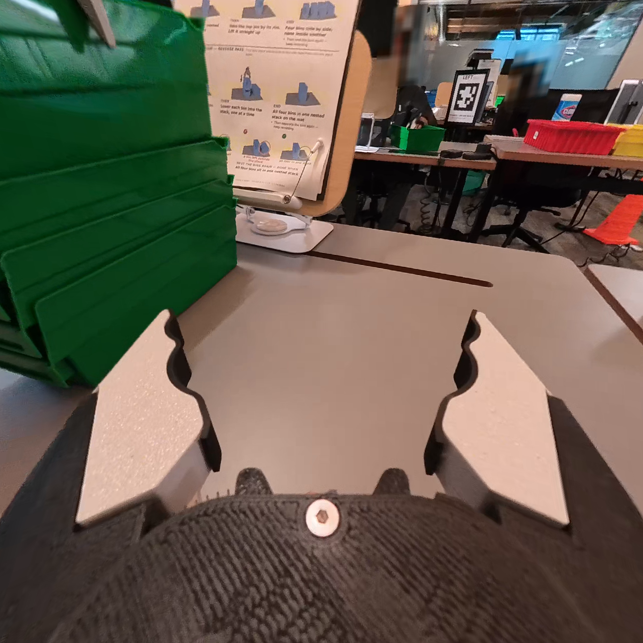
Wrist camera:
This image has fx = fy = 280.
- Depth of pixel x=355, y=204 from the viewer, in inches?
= 77.4
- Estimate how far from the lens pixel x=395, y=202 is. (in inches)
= 76.5
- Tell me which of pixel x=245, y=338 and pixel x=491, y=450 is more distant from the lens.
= pixel x=245, y=338
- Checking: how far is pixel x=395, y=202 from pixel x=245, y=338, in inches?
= 75.8
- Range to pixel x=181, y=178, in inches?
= 11.8
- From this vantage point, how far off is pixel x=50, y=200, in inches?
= 7.5
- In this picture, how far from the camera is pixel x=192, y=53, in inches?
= 11.1
